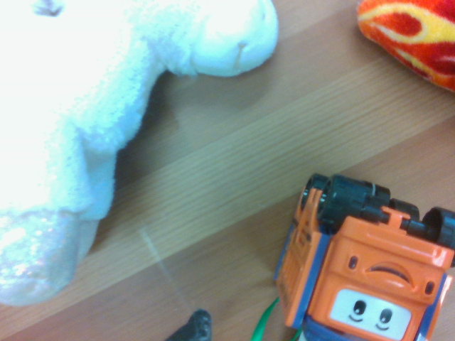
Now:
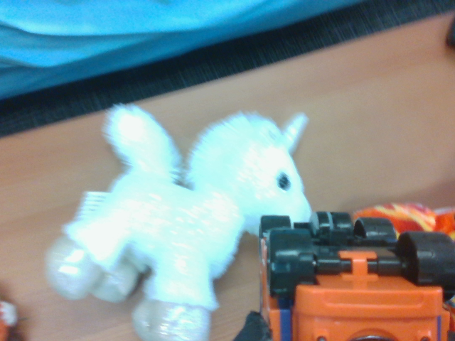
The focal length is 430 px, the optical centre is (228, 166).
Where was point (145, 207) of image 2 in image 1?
out of view
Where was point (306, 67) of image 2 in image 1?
out of view
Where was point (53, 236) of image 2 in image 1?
out of view
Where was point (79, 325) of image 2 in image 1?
out of view
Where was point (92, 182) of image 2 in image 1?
out of view
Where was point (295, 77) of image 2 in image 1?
out of view
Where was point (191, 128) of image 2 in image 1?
out of view
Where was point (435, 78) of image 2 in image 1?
out of view
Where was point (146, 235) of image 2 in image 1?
out of view
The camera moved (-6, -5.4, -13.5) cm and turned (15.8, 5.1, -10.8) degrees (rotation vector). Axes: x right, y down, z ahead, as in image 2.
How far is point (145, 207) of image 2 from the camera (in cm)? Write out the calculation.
Match in image 1: out of view, so can't triangulate
Estimated depth: about 30.2 cm
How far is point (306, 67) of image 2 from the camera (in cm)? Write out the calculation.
Match in image 1: out of view, so can't triangulate
Estimated depth: about 44.8 cm
